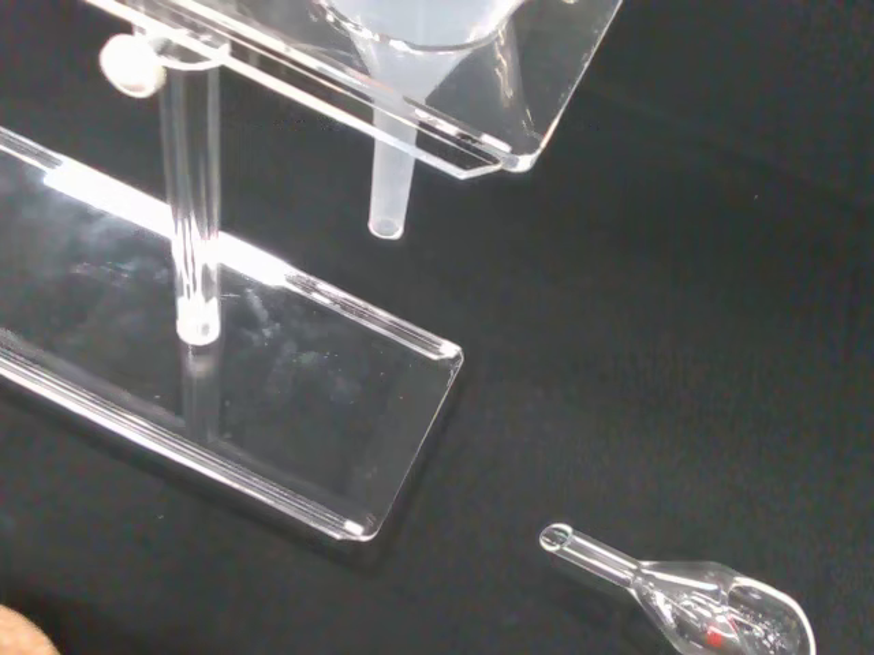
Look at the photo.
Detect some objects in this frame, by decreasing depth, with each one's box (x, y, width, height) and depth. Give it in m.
clear acrylic stand: [0, 0, 620, 540], 0.340 m
translucent plastic funnel: [539, 524, 276, 131], 0.315 m
white ball: [100, 34, 67, 64], 0.199 m

